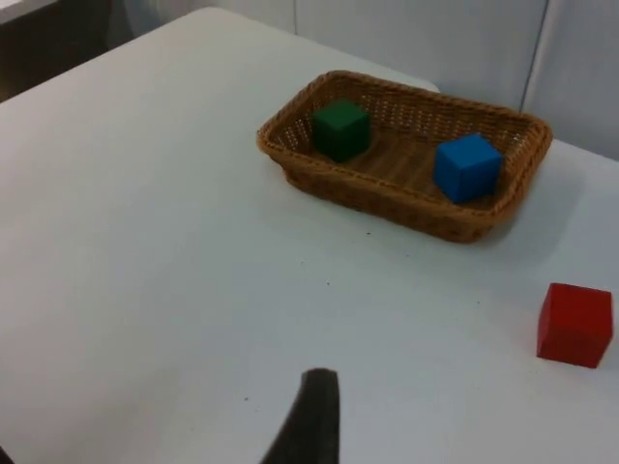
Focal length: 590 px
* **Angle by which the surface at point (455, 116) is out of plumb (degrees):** 18 degrees
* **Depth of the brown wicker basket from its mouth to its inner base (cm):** 5.5 centimeters
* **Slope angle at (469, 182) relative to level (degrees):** 90 degrees
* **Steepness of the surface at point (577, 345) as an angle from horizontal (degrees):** 88 degrees
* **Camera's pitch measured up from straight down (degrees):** 46 degrees
